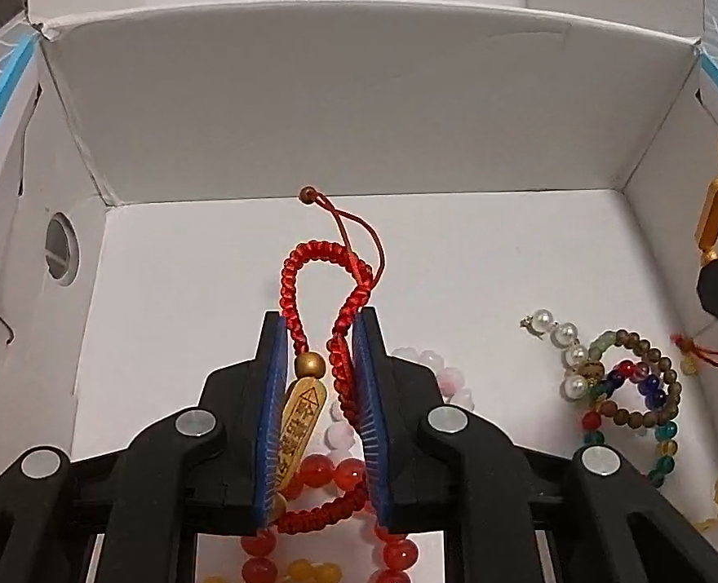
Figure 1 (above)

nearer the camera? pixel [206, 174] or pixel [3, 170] pixel [3, 170]
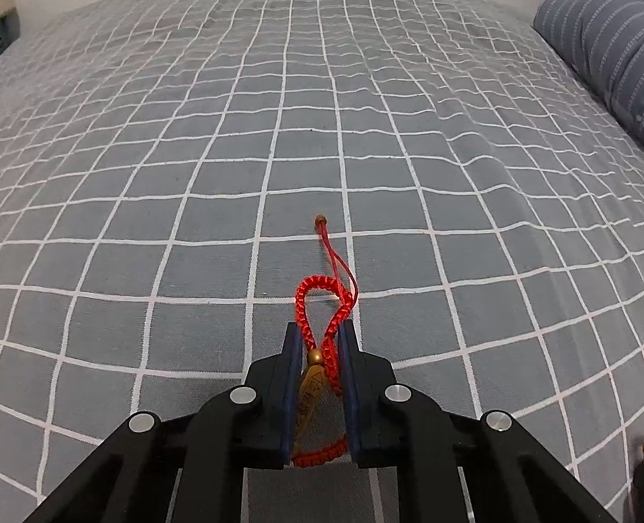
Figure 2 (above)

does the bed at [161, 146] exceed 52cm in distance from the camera no
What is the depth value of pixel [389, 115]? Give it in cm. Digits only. 26.9
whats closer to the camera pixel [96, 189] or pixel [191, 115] pixel [96, 189]
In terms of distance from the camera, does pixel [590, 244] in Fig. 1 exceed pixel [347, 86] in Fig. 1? yes
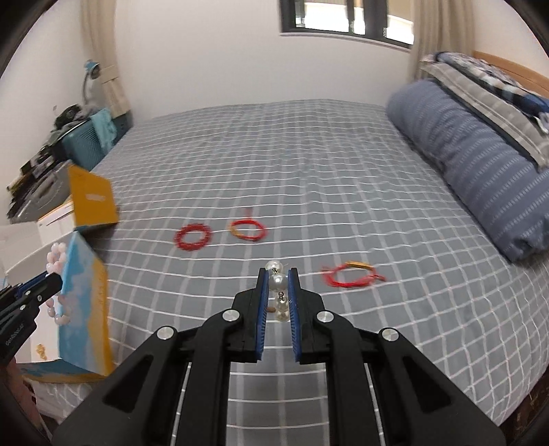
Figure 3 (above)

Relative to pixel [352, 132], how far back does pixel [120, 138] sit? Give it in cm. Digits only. 16.0
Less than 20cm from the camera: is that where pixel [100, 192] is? no
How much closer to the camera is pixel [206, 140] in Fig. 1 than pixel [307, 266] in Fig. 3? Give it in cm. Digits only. 10.4
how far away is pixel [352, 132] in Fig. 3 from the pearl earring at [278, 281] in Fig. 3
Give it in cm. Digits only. 82.1
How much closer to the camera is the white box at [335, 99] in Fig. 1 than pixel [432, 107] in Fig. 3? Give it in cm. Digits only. 29.5
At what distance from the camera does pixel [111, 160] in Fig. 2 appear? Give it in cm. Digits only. 21.5
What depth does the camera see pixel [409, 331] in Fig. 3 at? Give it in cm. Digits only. 23.2
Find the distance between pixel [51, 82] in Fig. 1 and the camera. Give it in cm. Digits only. 17.5
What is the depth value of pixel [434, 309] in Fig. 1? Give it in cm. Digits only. 24.8
